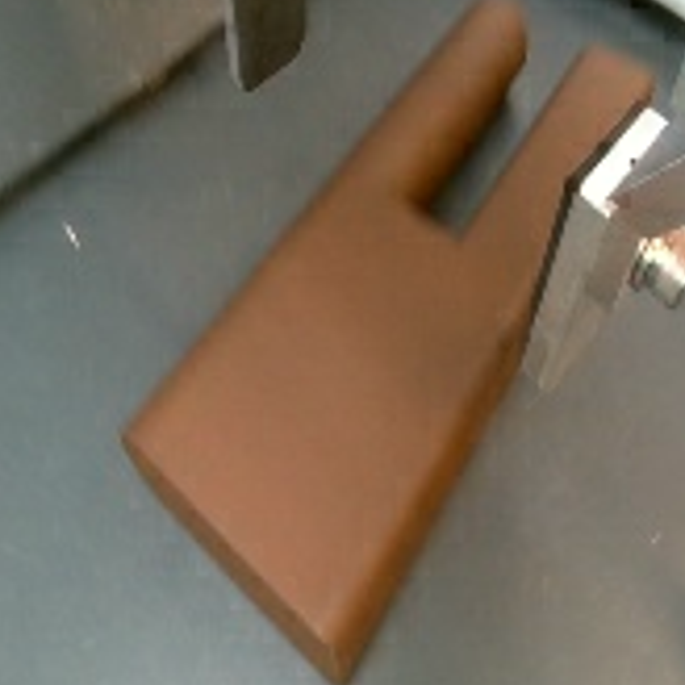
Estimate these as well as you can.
* **further back: the spot at <102, 319> or the spot at <494, 294>:** spot at <102, 319>
* **the spot at <586, 662> z distance from camera (inches):** 5.5
* **more distant: the spot at <198, 411> or the spot at <173, 323>:** spot at <173, 323>
